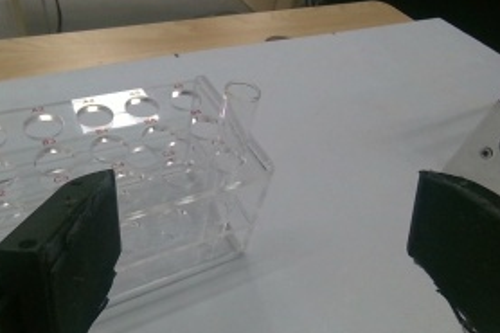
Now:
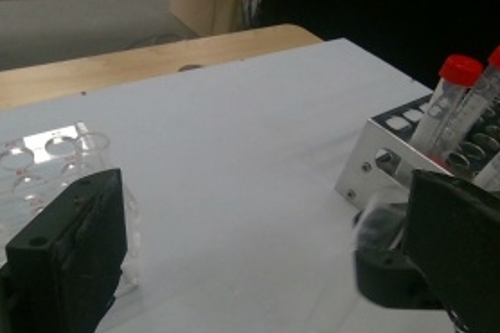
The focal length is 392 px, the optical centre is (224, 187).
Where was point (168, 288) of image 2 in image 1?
[273, 259]
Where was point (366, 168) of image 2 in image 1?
[486, 153]
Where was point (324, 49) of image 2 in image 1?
[419, 28]
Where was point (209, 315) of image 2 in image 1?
[317, 291]
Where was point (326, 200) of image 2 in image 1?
hidden
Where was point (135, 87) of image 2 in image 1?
[227, 53]
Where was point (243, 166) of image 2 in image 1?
[342, 142]
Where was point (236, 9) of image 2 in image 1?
out of view
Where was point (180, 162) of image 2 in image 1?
[278, 132]
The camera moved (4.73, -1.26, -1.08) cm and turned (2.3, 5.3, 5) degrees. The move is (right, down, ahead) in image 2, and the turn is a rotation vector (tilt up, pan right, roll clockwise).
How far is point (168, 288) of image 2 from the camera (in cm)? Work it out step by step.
Match in image 1: (273, 259)
Lens distortion: small
Corrected for the turn = (273, 259) rotated by (-2.3, -5.3, -5) degrees = (244, 272)
Parallax in x = 244 - 168 = 76 px
Pixels from centre = 244 - 224 = 20 px
Depth = (focal length * move right - pixels from centre * move ahead) / parallax = (392 * 4.73 - 20 * (-1.08)) / 76 = (1854.16 - (-21.6)) / 76 = 1875.76 / 76 = 24.7 cm
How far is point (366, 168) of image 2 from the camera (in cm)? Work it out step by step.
Match in image 1: (486, 153)
Lens distortion: small
Corrected for the turn = (486, 153) rotated by (-2.3, -5.3, -5) degrees = (433, 150)
Parallax in x = 433 - 366 = 67 px
Pixels from centre = 433 - 224 = 209 px
Depth = (focal length * move right - pixels from centre * move ahead) / parallax = (392 * 4.73 - 209 * (-1.08)) / 67 = (1854.16 - (-225.72)) / 67 = 2079.88 / 67 = 31.0 cm
